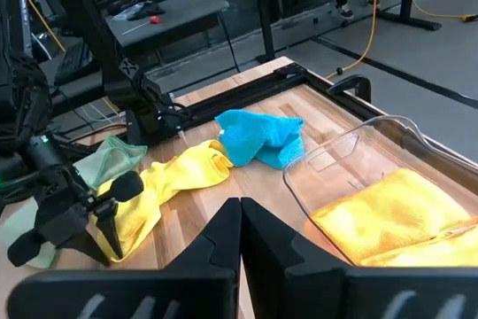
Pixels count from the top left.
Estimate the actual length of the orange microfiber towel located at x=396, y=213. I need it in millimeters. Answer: 129 millimeters
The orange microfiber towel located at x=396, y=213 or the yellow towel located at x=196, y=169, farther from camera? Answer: The yellow towel
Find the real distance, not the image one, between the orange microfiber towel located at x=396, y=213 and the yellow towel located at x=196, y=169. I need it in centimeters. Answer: 29 centimeters
